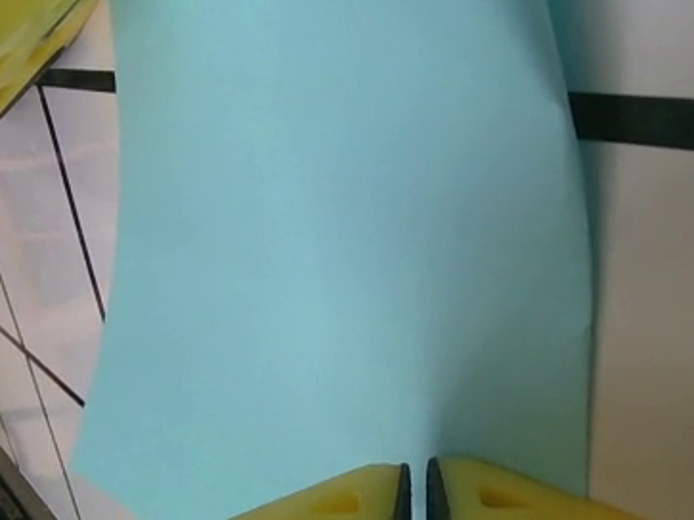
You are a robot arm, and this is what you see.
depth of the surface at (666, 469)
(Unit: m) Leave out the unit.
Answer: 0.068
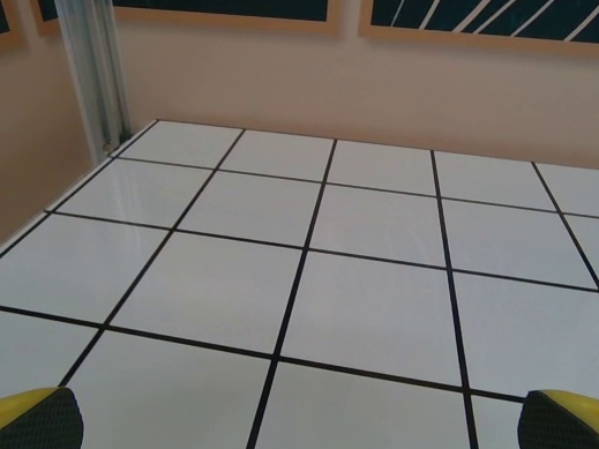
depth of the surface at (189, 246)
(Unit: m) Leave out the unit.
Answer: 0.321
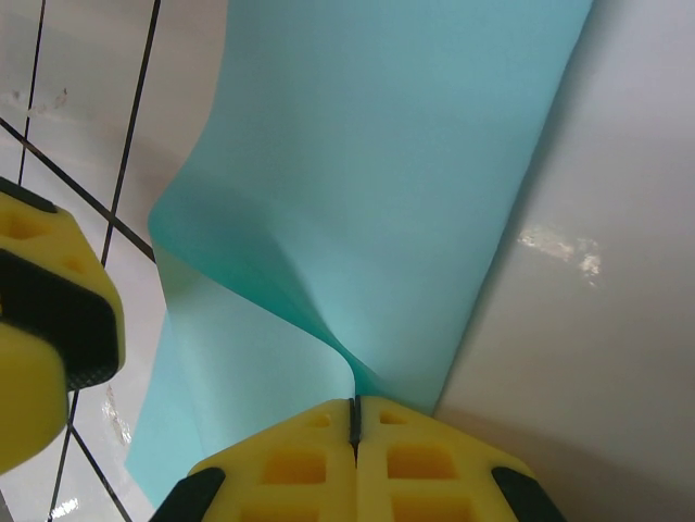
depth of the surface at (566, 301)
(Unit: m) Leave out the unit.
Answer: 0.072
